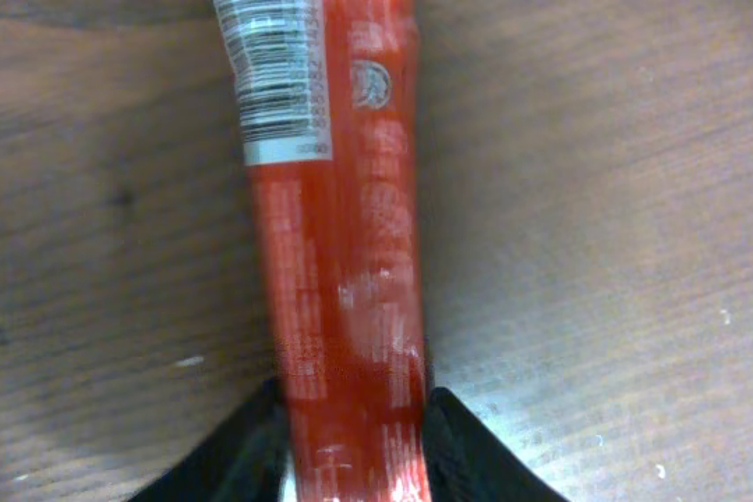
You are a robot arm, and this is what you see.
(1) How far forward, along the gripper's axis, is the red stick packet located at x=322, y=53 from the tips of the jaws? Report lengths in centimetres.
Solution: approximately 0.9 cm
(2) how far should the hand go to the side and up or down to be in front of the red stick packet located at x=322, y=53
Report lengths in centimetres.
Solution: 0.2 cm to the left, then 6.9 cm up
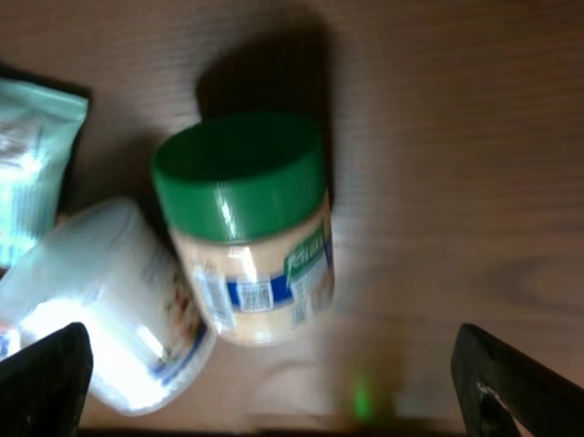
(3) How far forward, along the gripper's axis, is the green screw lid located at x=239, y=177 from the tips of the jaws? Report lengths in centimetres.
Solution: approximately 5.4 cm
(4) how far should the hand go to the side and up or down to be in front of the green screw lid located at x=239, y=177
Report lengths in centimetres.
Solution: 0.9 cm to the left, then 2.7 cm up
